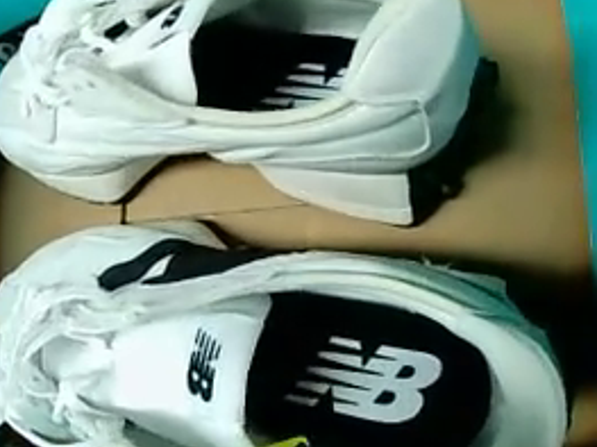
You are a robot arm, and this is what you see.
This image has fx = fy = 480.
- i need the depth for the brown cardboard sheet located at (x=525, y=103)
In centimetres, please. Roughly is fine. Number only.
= 22
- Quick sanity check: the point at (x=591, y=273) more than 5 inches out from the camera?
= yes
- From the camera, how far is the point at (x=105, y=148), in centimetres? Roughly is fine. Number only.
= 19
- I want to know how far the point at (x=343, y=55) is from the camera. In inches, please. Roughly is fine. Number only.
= 8
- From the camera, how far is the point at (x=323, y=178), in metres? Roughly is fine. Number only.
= 0.21
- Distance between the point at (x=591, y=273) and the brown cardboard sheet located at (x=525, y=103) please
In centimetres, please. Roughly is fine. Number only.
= 9
